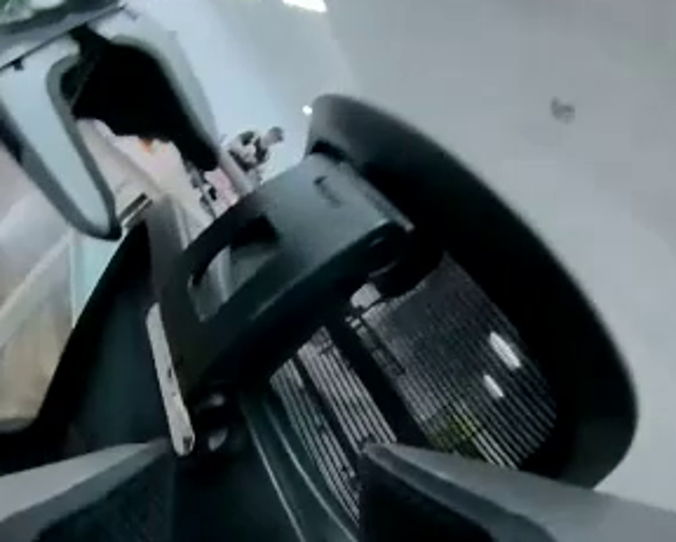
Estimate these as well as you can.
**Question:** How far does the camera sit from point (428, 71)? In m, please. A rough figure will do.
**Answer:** 3.36

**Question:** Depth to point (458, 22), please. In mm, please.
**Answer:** 2992

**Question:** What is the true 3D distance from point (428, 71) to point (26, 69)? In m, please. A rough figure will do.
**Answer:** 3.93

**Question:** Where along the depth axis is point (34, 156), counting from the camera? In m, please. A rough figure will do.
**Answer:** 0.12

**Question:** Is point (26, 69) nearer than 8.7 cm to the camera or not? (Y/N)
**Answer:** N

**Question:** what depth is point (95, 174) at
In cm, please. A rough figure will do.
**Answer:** 14

